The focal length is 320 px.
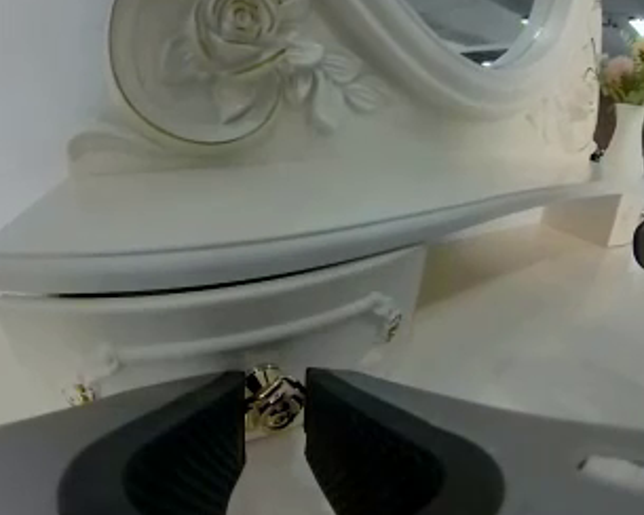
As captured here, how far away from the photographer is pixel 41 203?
4.85 inches

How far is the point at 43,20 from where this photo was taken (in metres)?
0.14

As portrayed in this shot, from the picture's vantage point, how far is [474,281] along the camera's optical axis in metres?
0.28

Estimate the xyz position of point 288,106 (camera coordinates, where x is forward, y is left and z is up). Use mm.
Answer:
(213, 23, 109)

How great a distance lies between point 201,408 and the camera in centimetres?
7.9

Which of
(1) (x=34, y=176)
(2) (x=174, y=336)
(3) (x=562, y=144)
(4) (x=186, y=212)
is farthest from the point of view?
(3) (x=562, y=144)

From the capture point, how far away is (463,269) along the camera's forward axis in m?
0.30

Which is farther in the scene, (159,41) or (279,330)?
(159,41)

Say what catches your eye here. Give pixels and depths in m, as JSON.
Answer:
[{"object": "small shelf", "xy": [302, 220], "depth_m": 0.119}, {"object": "drawer", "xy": [220, 311], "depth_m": 0.105}]

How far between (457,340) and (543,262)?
191 millimetres

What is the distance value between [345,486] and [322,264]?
7.3 cm

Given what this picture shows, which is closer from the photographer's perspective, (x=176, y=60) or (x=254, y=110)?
(x=176, y=60)

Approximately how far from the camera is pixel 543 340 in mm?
213

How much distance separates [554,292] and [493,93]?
199 millimetres

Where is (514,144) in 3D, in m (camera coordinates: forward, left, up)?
(0.355, -0.241, 0.132)

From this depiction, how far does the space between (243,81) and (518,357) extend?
257mm

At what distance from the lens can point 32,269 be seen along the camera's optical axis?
75 millimetres

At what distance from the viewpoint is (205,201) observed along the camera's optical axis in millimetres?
142
